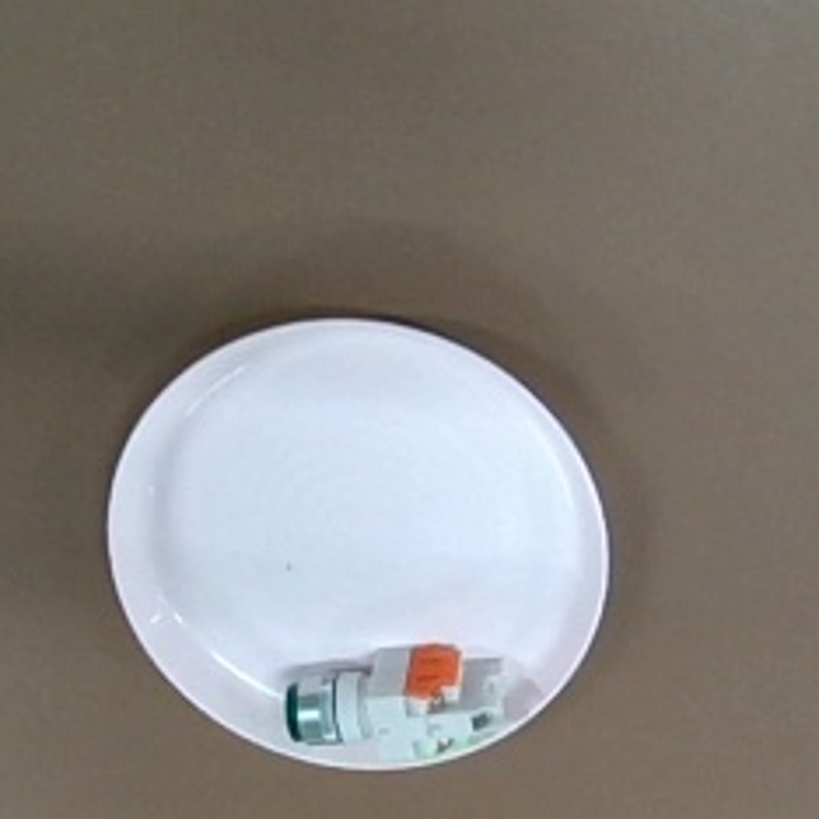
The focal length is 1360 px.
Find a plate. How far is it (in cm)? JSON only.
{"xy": [344, 491], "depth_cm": 50.1}
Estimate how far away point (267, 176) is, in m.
0.45
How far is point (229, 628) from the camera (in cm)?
52.8
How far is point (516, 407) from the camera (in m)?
0.48
